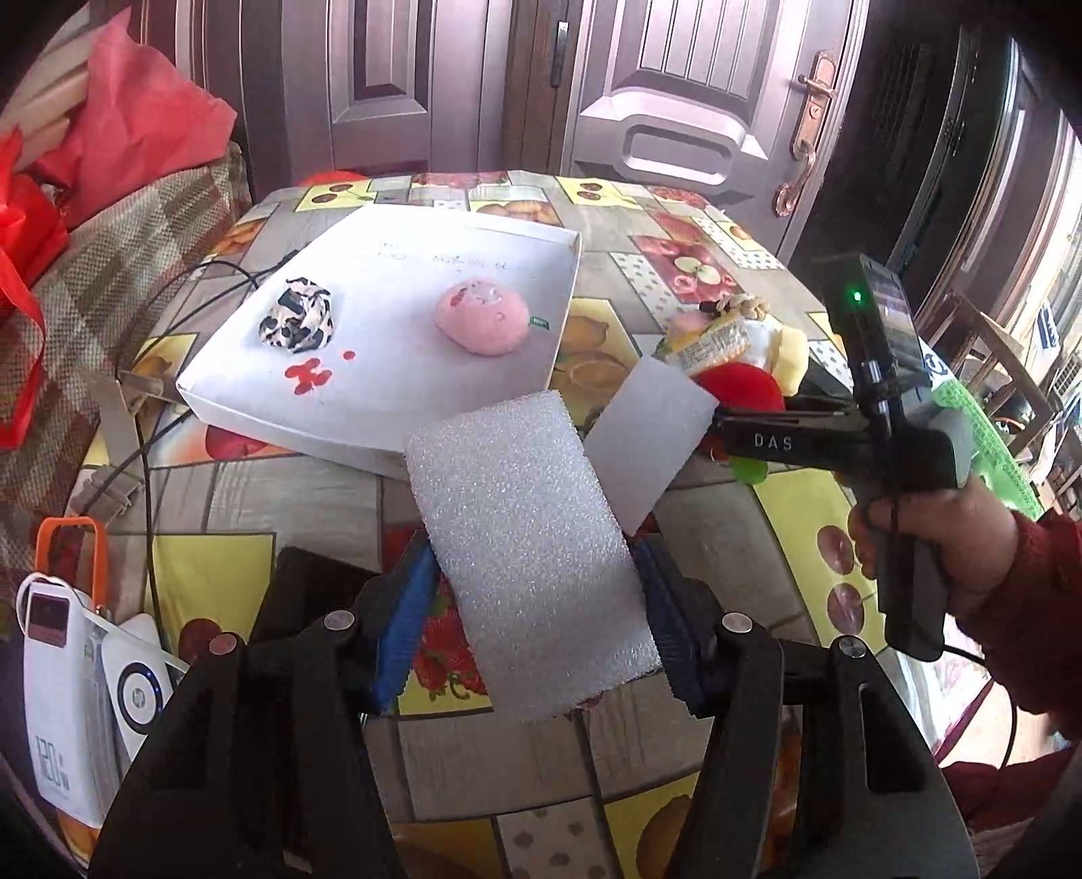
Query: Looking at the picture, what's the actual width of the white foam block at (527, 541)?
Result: I'd say 4.7 centimeters.
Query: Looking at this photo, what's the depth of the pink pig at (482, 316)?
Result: Approximately 27.9 centimeters.
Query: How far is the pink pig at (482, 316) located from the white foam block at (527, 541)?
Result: Around 20.8 centimeters, point to point.
